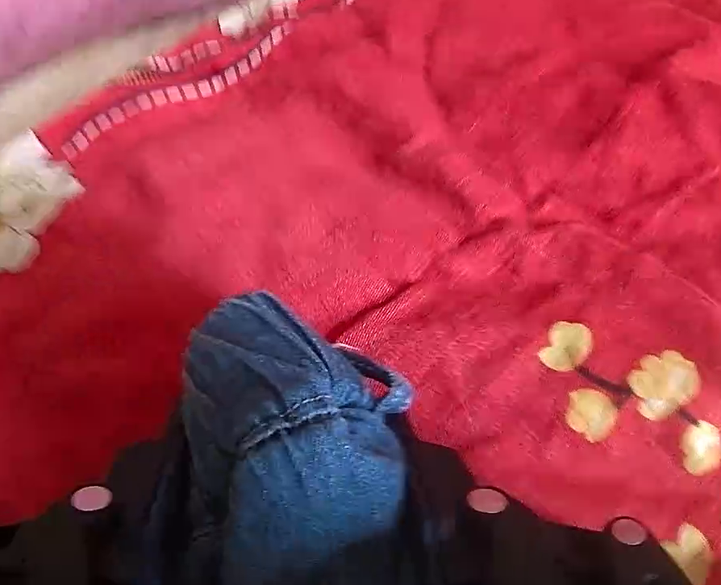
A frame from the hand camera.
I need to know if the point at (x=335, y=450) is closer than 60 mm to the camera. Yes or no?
no

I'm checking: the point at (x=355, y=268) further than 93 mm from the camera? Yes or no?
yes

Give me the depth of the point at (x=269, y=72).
around 238 mm

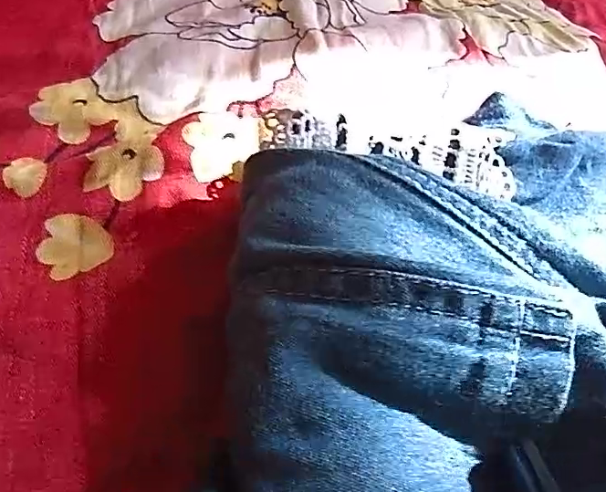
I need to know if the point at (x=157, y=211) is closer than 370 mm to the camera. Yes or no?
yes

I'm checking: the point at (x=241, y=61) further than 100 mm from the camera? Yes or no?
yes

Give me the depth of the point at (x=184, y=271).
around 148 mm

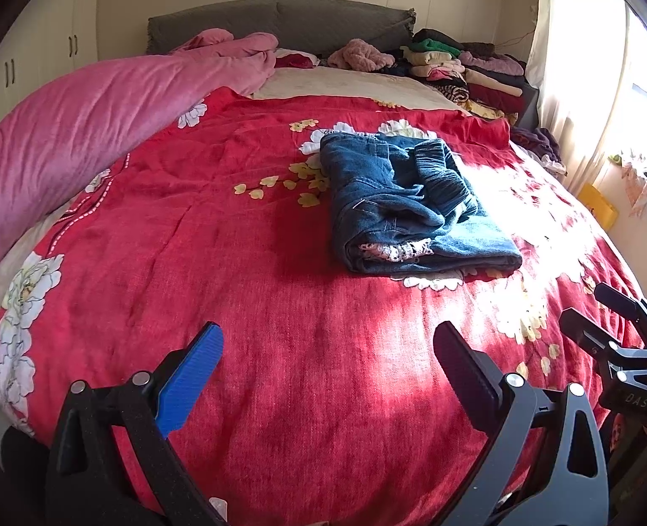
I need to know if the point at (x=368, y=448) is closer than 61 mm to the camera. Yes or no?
no

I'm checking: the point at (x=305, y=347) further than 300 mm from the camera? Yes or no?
no

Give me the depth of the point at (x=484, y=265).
around 199 mm

